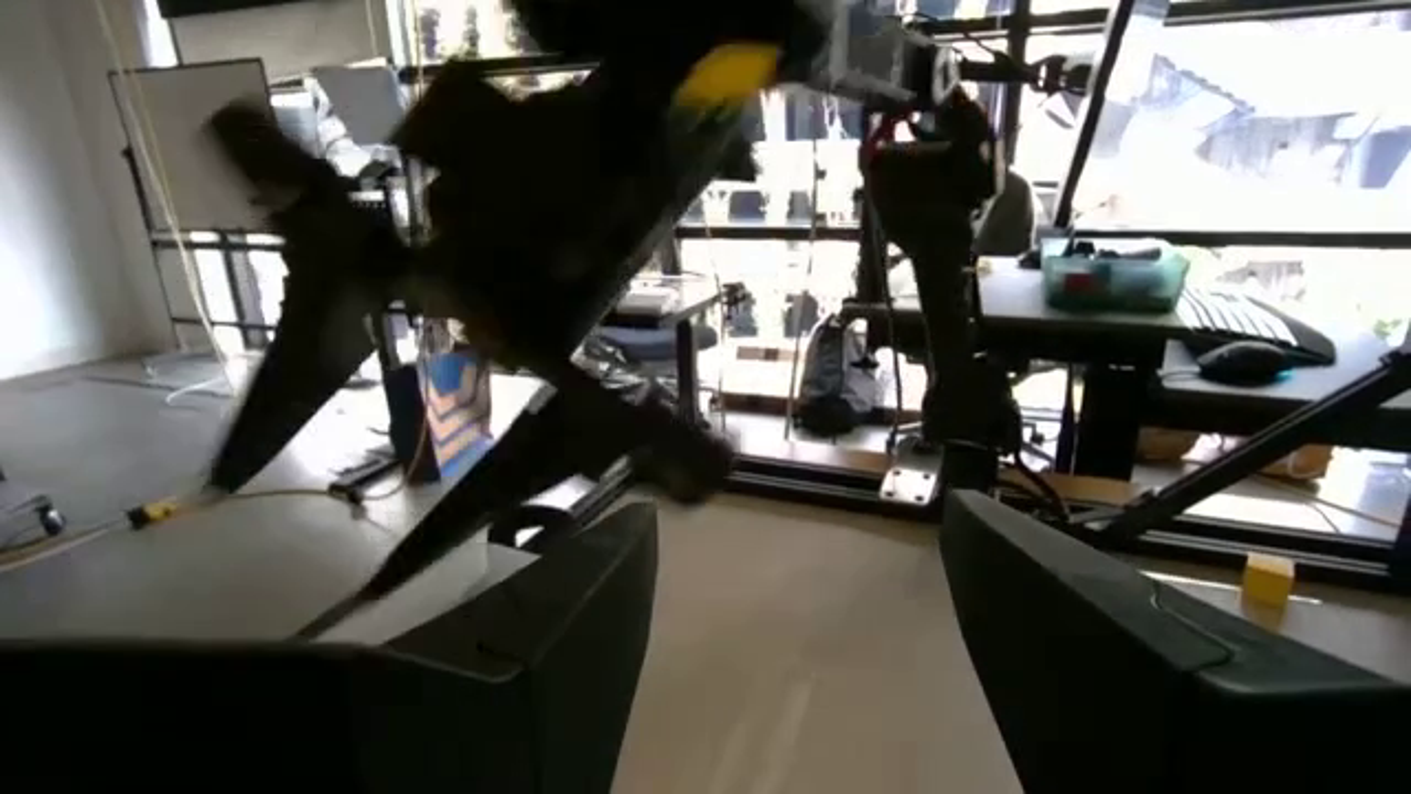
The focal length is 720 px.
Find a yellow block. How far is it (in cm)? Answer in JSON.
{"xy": [733, 73], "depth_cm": 24.5}
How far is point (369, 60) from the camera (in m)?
3.63
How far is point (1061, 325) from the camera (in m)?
0.93
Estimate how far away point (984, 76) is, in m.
1.11
